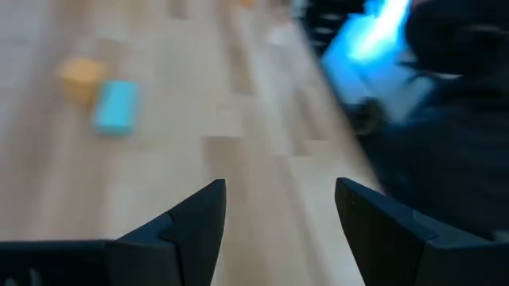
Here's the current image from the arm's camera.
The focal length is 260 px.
Project the fingertip-to-block at (114,118) vector onto the approach axis: how long is it?
(A) 14.4 cm
(B) 22.3 cm
A
Please report the left/right offset of the block at (114,118) from the gripper.
(A) 14.9 cm to the left
(B) 14.9 cm to the right
A
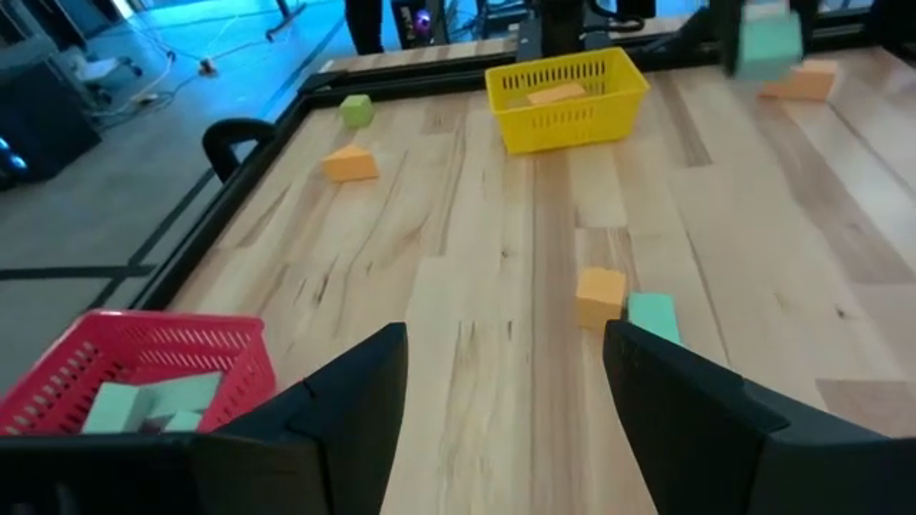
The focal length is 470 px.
Project the fingertip-to-orange block at (348,163) vector onto the approach axis: how long is it?
(A) 57.2 cm
(B) 29.1 cm
(C) 40.8 cm
(D) 20.7 cm
C
Please report the left/right offset of the orange block at (348,163) from the gripper.
(A) 13.5 cm to the right
(B) 13.5 cm to the left
B
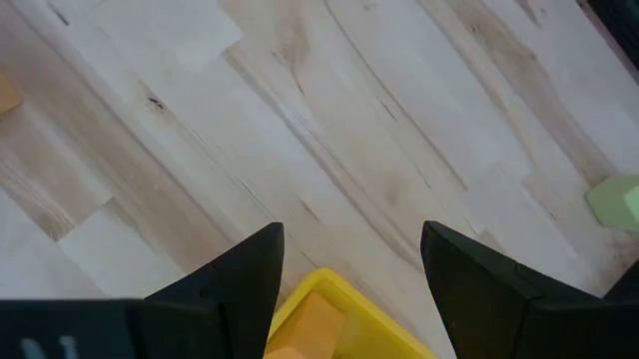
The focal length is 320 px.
Project the fingertip-to-yellow bin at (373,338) vector onto the approach axis: how long is it?
(A) 7.0 cm
(B) 14.9 cm
A
Please report the left/right offset of the orange block at (307,335) from the gripper.
(A) 2.1 cm to the right
(B) 2.1 cm to the left
B
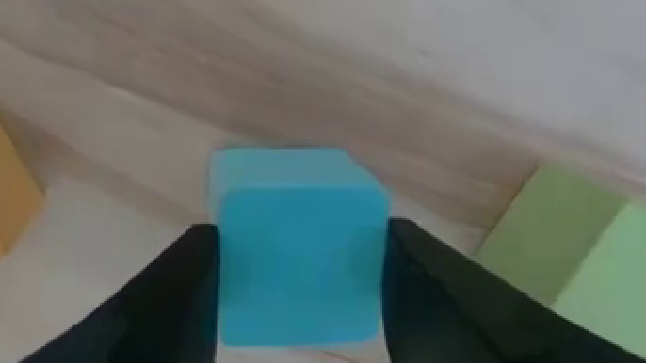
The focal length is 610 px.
Please report the left/right offset of the yellow-green block from the gripper.
(A) 5.3 cm to the right
(B) 5.3 cm to the left
A
